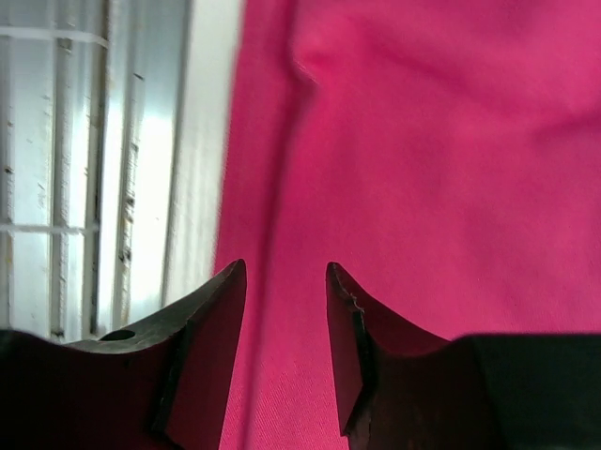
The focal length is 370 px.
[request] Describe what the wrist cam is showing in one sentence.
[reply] A bright pink cloth with a few soft folds lies beside a pale ridged, slatted surface with dark specks, with two dark gripper fingers at the bottom of the frame.
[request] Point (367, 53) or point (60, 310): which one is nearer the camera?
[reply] point (367, 53)
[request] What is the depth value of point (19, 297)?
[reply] I'd say 0.213 m.
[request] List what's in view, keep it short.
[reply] pink cloth, pale slatted surface, dark gripper fingers
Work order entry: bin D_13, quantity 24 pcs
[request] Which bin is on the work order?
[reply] D_13
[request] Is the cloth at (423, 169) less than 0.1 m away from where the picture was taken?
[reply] No
